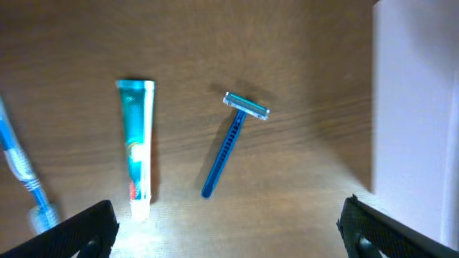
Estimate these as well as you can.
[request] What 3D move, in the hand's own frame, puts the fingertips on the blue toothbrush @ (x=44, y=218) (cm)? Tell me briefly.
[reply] 21.5 cm to the left, 13.9 cm down and 12.4 cm forward.
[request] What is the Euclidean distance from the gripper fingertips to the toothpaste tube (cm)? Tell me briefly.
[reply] I'd put it at 18.0 cm.
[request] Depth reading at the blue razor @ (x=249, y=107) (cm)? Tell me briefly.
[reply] Roughly 21.7 cm.
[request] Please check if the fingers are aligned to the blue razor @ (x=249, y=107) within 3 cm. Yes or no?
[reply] yes
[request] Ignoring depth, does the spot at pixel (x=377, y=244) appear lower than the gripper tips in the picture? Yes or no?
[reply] Yes.
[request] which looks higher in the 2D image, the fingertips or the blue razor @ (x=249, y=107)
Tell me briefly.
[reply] The blue razor @ (x=249, y=107) is higher in the 2D image.
